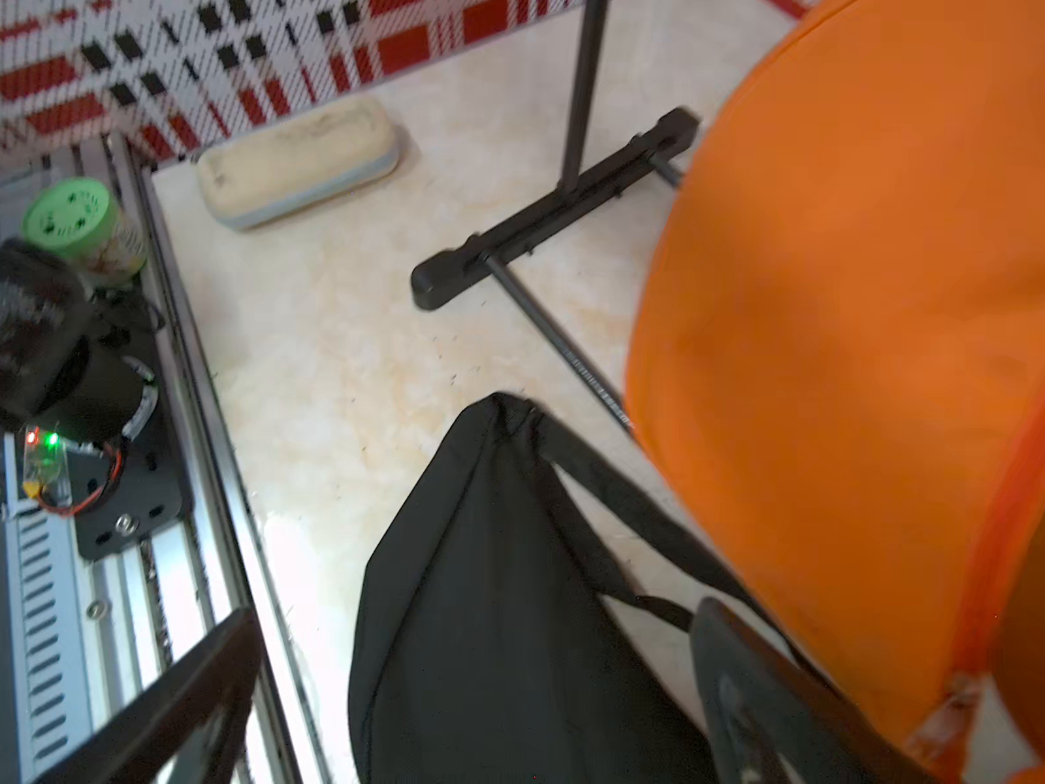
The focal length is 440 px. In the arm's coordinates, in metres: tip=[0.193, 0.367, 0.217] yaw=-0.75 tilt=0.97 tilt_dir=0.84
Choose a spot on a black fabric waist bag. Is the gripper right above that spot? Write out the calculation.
Black fabric waist bag: at (504, 684)
Going straight down, the gripper lands at: (474, 642)
Offset right in the image: about 0.017 m
Offset up in the image: about -0.020 m
Image right, in the arm's axes = (cos(yaw), sin(yaw)) = (cos(-0.75), sin(-0.75)) = (0.732, -0.682)
Image up, in the arm's axes = (-sin(yaw), cos(yaw)) = (0.682, 0.732)
Move = offset right * image right + offset up * image up = 0.017 * (0.732, -0.682) + (-0.020) * (0.682, 0.732) = (-0.001, -0.026) m
Target = tip + move = (0.193, 0.367) + (-0.001, -0.026) = (0.192, 0.341) m
Length of the move = sqrt((-0.001)^2 + (-0.026)^2) = 0.026 m
Lined up (within 0.02 m)? 0.026 >= 0.02, so no
